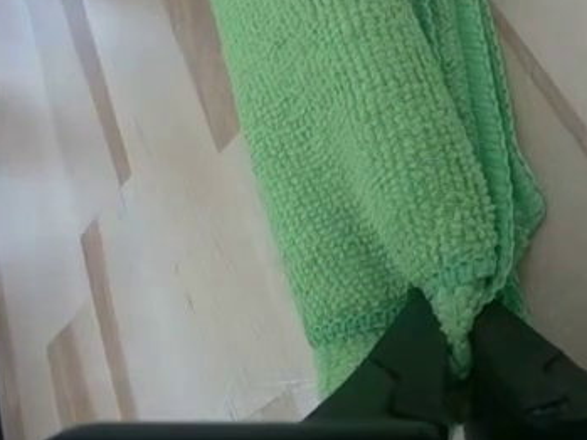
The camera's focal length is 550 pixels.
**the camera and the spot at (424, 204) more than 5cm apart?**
Yes

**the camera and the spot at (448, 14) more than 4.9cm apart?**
Yes

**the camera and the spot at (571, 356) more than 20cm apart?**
No

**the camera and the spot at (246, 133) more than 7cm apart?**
Yes

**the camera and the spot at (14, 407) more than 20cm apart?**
Yes

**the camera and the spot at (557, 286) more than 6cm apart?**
Yes

